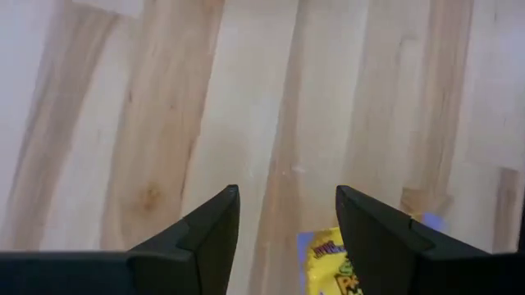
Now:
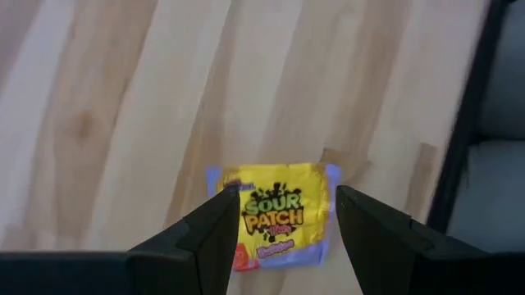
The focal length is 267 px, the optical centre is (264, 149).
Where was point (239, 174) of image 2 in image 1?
[331, 237]
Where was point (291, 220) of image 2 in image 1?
hidden
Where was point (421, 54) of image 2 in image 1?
[490, 74]
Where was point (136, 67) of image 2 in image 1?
[200, 127]
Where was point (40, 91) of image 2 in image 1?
[101, 166]
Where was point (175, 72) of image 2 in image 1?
[241, 127]
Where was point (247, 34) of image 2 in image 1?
[312, 77]
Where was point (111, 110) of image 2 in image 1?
[178, 177]
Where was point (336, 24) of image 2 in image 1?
[402, 54]
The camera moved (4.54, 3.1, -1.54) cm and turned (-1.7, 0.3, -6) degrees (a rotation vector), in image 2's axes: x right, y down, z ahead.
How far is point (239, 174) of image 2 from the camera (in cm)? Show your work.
Same point in image 1: (331, 237)
Lens distortion: small
With the camera's turn undone = (331, 237) rotated by (1.7, -0.3, 6) degrees = (320, 235)
Disparity in x = 320 - 239 = 81 px
Pixels from centre = 320 - 264 = 56 px
Depth = (focal length * move right - pixels from centre * move ahead) / disparity = (267 * 4.54 - 56 * (-1.54)) / 81 = (1212.18 - (-86.24)) / 81 = 1298.42 / 81 = 16.0 cm
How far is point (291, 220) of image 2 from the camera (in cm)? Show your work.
Same point in image 1: hidden, so can't triangulate
Depth: about 17.0 cm
